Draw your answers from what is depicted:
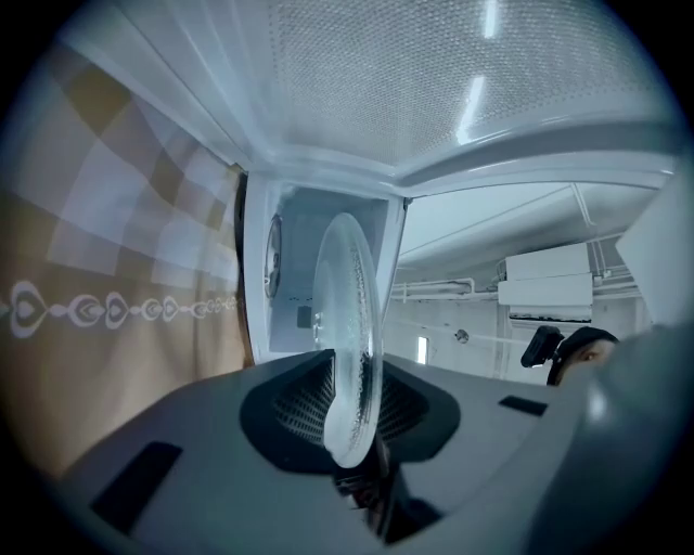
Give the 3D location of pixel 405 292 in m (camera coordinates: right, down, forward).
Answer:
(1.097, 0.327, 3.012)

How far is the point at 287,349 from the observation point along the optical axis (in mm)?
271

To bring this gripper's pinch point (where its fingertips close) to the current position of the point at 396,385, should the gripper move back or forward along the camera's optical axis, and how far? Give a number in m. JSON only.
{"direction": "back", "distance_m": 0.040}

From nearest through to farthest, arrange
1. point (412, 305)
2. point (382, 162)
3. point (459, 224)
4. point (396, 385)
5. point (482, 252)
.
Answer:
point (396, 385) < point (382, 162) < point (459, 224) < point (482, 252) < point (412, 305)

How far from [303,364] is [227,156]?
0.635ft

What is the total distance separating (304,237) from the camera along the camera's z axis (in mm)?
464

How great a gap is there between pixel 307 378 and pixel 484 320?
3.064m

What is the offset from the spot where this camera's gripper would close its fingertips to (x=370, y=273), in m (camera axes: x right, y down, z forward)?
(0.006, -0.054, -0.011)

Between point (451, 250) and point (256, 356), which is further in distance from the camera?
point (451, 250)

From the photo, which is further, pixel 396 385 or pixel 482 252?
pixel 482 252

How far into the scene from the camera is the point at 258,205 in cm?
19.0

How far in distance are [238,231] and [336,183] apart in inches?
5.99

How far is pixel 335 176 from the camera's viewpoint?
6.99 inches

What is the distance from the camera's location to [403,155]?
128 millimetres

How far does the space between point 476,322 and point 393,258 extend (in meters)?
2.991

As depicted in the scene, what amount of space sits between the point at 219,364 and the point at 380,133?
291 mm

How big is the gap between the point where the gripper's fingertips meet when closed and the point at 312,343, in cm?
22.1

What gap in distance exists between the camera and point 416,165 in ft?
0.448

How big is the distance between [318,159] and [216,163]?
0.101m

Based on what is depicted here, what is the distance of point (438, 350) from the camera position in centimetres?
297.2

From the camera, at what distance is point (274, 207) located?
266 millimetres

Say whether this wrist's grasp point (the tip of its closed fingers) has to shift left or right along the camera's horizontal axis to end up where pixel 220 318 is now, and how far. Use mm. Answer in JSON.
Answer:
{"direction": "left", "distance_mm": 165}

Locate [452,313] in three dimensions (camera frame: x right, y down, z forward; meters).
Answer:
(2.030, 0.751, 2.800)

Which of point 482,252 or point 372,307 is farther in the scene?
point 482,252

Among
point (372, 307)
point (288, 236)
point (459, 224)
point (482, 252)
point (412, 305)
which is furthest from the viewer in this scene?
point (412, 305)

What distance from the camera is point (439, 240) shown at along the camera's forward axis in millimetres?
1543

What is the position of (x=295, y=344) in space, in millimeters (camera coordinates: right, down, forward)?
(-98, 132, 289)
